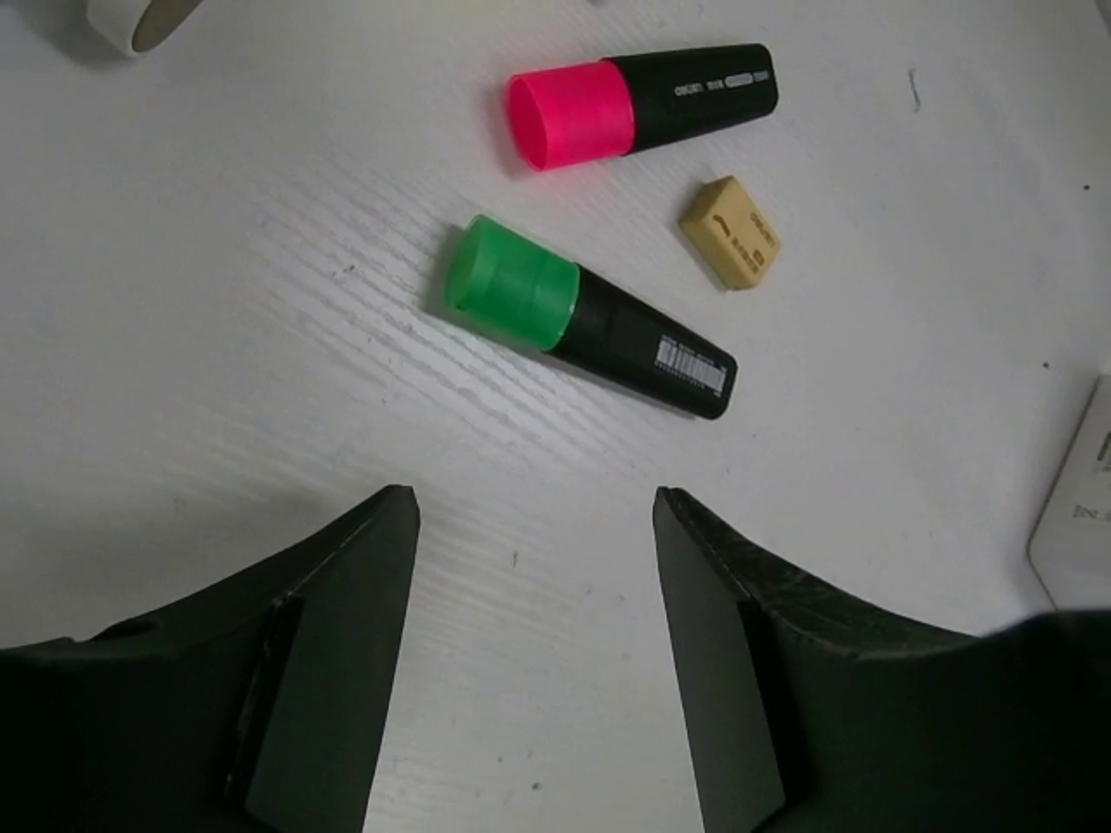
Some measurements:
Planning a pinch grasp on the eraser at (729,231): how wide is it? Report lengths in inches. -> 1.0in
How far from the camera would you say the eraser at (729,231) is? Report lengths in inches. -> 8.8in
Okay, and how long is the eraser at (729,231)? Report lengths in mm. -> 36mm
